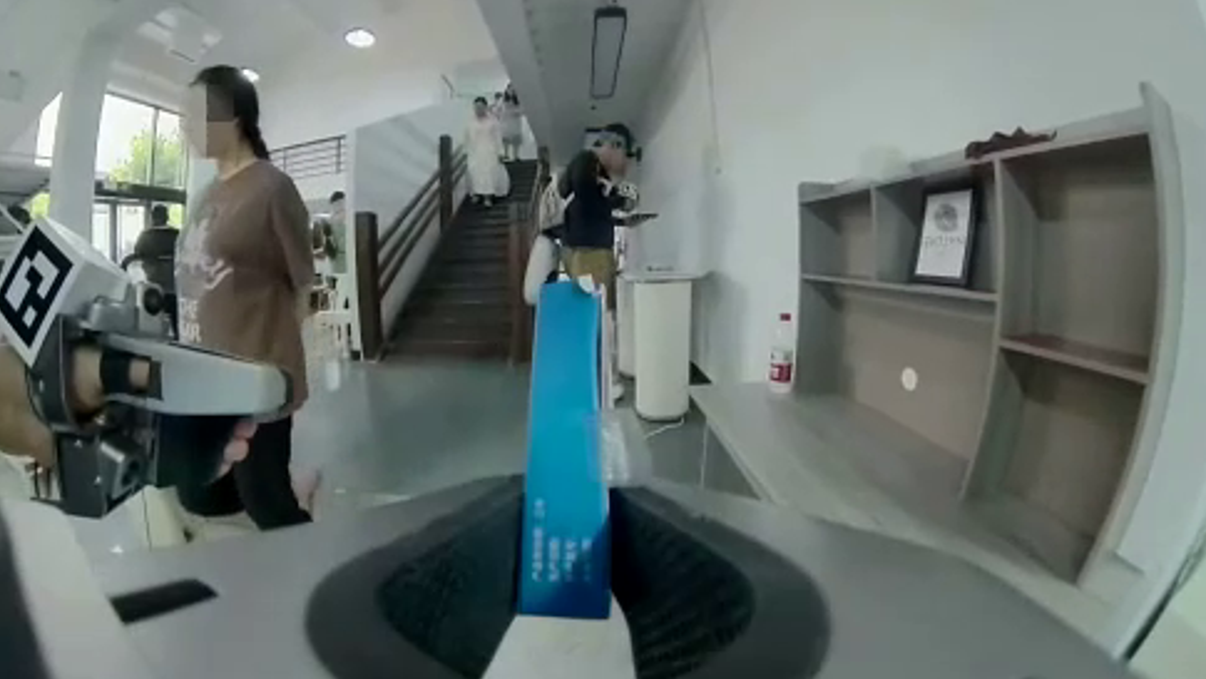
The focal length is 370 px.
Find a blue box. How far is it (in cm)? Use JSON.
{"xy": [568, 438], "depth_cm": 9.9}
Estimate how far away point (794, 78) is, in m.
1.076
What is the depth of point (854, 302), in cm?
89.4
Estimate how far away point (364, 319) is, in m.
2.926
